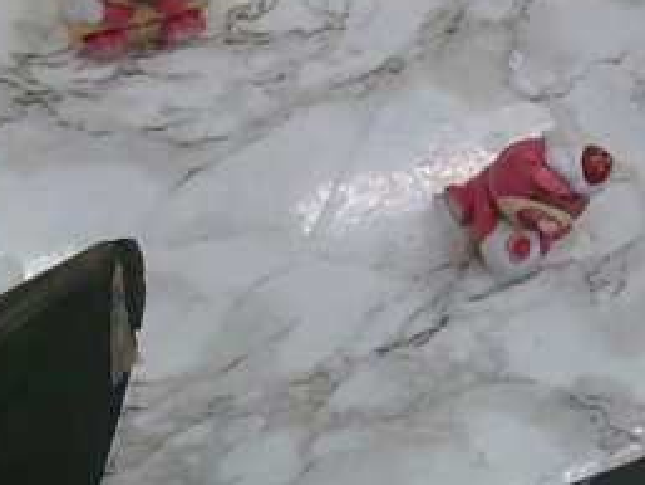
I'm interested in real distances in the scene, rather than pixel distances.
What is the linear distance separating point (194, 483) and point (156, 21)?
0.158 meters

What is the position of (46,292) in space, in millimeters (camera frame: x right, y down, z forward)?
(-34, 6, 128)

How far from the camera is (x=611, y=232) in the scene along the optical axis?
39.1 cm

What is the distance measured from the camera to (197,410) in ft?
1.141

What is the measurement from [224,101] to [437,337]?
0.386ft

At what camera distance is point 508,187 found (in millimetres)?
339

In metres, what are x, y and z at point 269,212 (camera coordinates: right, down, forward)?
(-0.018, -0.012, 0.364)

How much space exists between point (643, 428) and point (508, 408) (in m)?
0.057

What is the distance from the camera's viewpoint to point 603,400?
37.7cm

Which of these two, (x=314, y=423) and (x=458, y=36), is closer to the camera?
(x=314, y=423)

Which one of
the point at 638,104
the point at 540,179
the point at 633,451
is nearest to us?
the point at 540,179

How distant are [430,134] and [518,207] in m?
0.059

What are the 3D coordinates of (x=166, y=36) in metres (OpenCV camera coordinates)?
(-0.056, -0.075, 0.361)

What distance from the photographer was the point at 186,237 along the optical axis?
357 millimetres

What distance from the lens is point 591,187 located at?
32.9cm

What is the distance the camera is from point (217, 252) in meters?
0.358

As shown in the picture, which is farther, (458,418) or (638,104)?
(638,104)

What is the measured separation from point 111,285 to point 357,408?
22.4cm

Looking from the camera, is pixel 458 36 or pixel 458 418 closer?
pixel 458 418

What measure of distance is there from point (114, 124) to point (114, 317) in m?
0.223

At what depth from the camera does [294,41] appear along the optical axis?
378 millimetres

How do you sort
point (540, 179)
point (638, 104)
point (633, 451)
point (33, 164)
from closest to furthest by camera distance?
point (540, 179), point (33, 164), point (633, 451), point (638, 104)

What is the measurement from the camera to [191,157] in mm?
362
